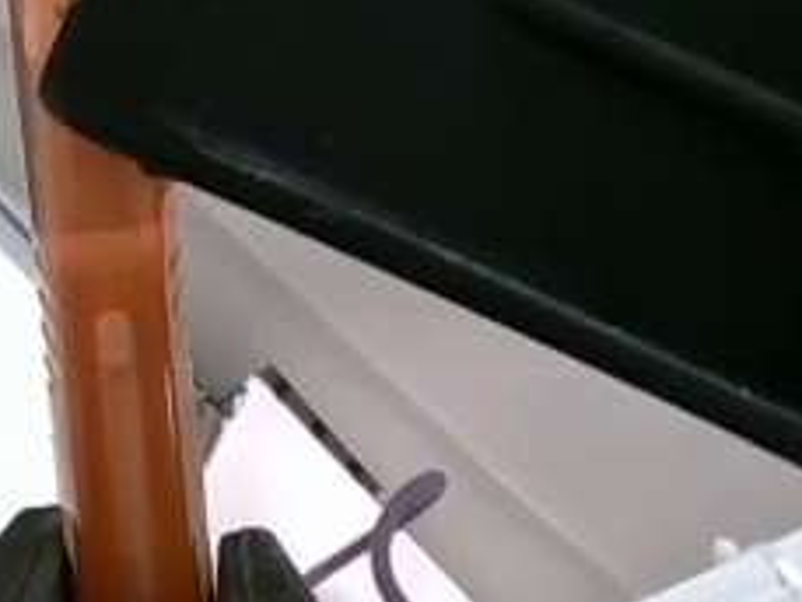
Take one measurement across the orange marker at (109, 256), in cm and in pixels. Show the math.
Actual size ~ 1.1 cm
Opposite edges: (42, 262), (174, 251)
Apparent size = sqrt((174 - 42)**2 + (262 - 251)**2) = 132 px
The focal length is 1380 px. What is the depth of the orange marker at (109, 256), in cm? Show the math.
Distance from the camera = focal length * actual size / apparent size = 1380 * 1.1 / 132 = 11.5 cm
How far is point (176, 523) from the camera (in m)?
0.12
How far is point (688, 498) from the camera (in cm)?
69.5
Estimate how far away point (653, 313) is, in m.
0.11
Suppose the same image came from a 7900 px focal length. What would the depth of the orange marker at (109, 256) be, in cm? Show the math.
Distance from the camera = focal length * actual size / apparent size = 7900 * 1.1 / 132 = 65.8 cm
